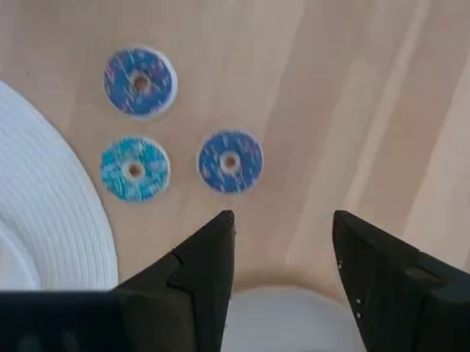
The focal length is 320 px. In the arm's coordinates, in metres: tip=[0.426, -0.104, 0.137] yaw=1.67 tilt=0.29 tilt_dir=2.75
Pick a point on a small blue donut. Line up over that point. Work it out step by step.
Small blue donut: pixel (230, 160)
Where the gripper would land: (237, 182)
Error right in the image ≈ -0.004 m
Error up in the image ≈ 0.017 m
Image right, in the arm's axes = (cos(yaw), sin(yaw)) = (cos(1.67), sin(1.67)) = (-0.099, 0.995)
Image up, in the arm's axes = (-sin(yaw), cos(yaw)) = (-0.995, -0.099)
Move = error right * image right + error up * image up = -0.004 * (-0.099, 0.995) + 0.017 * (-0.995, -0.099) = (-0.017, -0.006) m
Goal = tip + move = (0.426, -0.104) + (-0.017, -0.006) = (0.409, -0.110) m
Length of the move = sqrt((-0.017)^2 + (-0.006)^2) = 0.018 m
Already lined up (within 0.02 m)? 0.018 < 0.02, so yes
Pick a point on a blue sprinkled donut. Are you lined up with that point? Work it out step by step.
Blue sprinkled donut: pixel (134, 159)
Where the gripper would land: (237, 182)
Error right in the image ≈ -0.073 m
Error up in the image ≈ 0.017 m
Image right, in the arm's axes = (cos(yaw), sin(yaw)) = (cos(1.67), sin(1.67)) = (-0.099, 0.995)
Image up, in the arm's axes = (-sin(yaw), cos(yaw)) = (-0.995, -0.099)
Move = error right * image right + error up * image up = -0.073 * (-0.099, 0.995) + 0.017 * (-0.995, -0.099) = (-0.010, -0.074) m
Goal = tip + move = (0.426, -0.104) + (-0.010, -0.074) = (0.416, -0.178) m
Length of the move = sqrt((-0.010)^2 + (-0.074)^2) = 0.075 m
Lined up (within 0.02 m)? 0.075 >= 0.02, so no
